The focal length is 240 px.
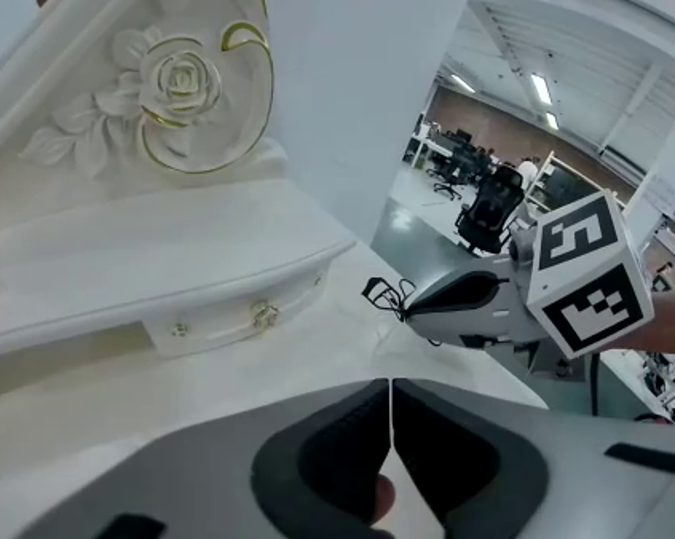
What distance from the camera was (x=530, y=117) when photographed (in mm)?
3032

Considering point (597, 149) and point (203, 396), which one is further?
point (597, 149)

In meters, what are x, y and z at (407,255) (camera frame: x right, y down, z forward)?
(0.640, -0.125, 2.138)

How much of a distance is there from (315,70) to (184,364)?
1.054 ft

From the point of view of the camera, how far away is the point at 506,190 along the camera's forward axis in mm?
2092

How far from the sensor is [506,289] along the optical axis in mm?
161

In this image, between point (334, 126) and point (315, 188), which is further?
point (315, 188)

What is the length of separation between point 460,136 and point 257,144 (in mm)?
4888

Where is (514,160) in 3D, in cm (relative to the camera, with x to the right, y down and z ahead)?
(318.2, -205.7, 343.0)

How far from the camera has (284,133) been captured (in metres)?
0.272

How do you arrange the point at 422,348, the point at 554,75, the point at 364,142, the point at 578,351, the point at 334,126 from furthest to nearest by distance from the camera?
the point at 554,75, the point at 364,142, the point at 334,126, the point at 422,348, the point at 578,351

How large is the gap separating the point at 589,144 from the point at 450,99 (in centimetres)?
282.5

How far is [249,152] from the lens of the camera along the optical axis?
226 mm

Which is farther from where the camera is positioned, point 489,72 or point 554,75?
point 489,72

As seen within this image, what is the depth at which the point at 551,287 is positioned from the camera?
0.322 feet

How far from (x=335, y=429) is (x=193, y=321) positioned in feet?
0.472

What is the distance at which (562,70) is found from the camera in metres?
1.814

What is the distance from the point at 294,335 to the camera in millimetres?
235

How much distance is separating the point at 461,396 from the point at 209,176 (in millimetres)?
260

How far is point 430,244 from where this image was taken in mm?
2418

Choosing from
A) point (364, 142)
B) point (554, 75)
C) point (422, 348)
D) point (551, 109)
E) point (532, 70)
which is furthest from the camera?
point (551, 109)

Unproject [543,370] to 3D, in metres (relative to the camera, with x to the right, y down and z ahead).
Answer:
(0.146, 0.077, 0.128)

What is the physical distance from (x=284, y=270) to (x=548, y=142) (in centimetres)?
526.0
